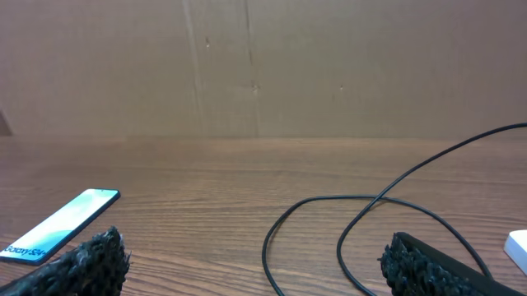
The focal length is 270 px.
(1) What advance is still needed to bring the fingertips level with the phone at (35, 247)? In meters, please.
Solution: 0.198
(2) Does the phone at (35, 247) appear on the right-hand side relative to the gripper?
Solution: no
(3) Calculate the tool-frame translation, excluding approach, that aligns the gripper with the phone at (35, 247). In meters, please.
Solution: 0.309 to the left, 0.203 down
